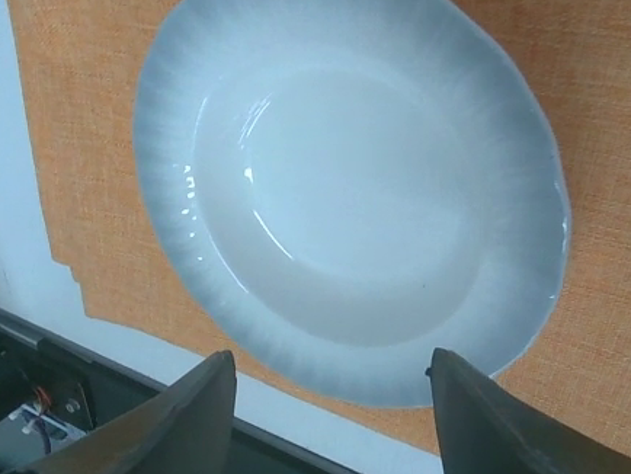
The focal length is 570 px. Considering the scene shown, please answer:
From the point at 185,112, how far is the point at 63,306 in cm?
28.2

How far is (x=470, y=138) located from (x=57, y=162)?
0.273 m

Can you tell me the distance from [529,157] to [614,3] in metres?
0.056

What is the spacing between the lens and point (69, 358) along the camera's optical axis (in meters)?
0.494

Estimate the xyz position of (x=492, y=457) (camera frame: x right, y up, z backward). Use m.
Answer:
(0.028, -0.035, -0.088)

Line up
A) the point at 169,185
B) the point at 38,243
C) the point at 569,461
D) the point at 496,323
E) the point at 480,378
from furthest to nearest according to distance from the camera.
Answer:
the point at 38,243 > the point at 169,185 > the point at 496,323 > the point at 480,378 > the point at 569,461

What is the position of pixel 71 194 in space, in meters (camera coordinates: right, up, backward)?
(-0.157, 0.027, -0.371)

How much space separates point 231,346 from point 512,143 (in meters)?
0.231

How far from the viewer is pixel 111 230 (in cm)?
36.9

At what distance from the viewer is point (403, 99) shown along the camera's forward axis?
227mm

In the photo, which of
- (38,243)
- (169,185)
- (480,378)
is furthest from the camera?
(38,243)

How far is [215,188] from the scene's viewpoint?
0.291 m

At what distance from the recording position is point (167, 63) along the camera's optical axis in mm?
251

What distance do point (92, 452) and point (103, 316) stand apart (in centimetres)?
34.7

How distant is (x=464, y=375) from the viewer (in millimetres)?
114

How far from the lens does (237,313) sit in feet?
1.003

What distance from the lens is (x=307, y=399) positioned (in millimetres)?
350

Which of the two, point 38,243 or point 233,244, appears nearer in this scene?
point 233,244

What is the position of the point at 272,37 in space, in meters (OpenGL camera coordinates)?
(-0.017, 0.080, -0.233)

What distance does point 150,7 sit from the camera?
0.284m

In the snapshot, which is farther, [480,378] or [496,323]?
[496,323]

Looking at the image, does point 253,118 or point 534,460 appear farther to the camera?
point 253,118
